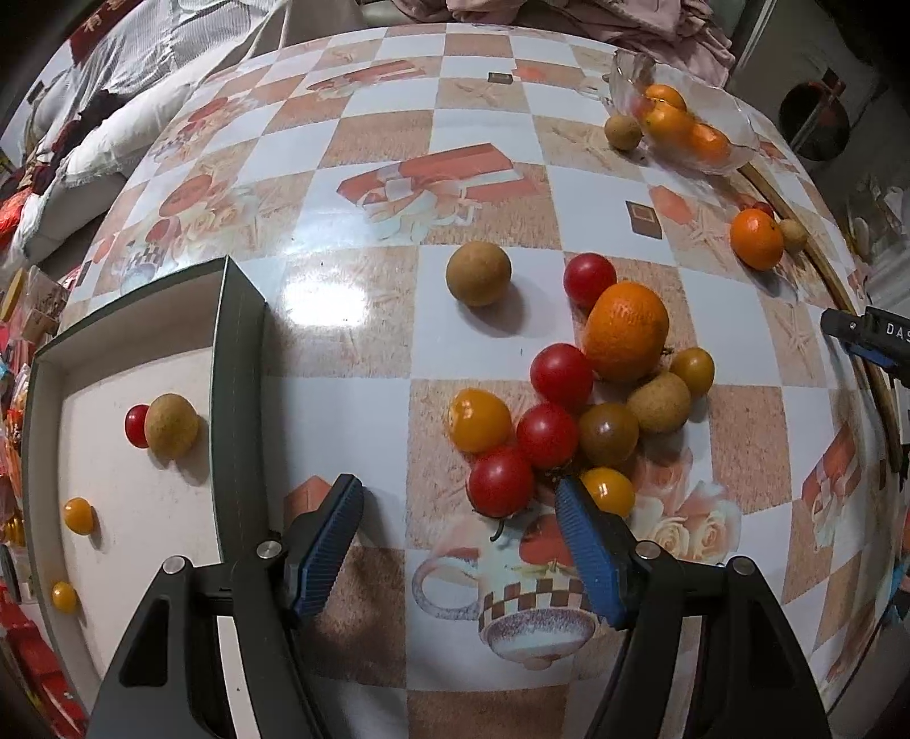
Input: With an aperture of 1 cm, is the gripper wide enough for the red cherry tomato at pixel <501, 482>? Answer in JSON.
Output: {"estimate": false}
Input: If you use the single longan as a reference, is the orange at pixel <626, 331> on the left or the right in the photo? Answer in JSON.
Output: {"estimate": "right"}
Input: The dark box at pixel <239, 364> stays where it is. Does the single longan need to be moved left or right to reach it? Answer in JSON.
Output: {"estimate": "left"}
Input: To get to the red cherry tomato at pixel <501, 482>, must the dark box at pixel <239, 364> move right or left in the picture? Answer in JSON.
Output: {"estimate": "right"}
Input: To reach the orange at pixel <626, 331> in this image, which way should the red cherry tomato at pixel <501, 482> go vertically? Answer in JSON.
Output: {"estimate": "up"}
Input: Hey, how would you shift the single longan at pixel <478, 273> so it ends up where the yellow tomato at pixel <607, 490> is? Use the camera's left/right, up/down and forward/back. Answer in cm. Roughly is fine. Use signs: + is right and up and forward. Answer in JSON.
Output: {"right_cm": 4, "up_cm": -8, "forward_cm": -2}
Input: Is a gripper opening of 4 cm wide enough to fit around the single longan? Answer in JSON.
Output: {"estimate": true}
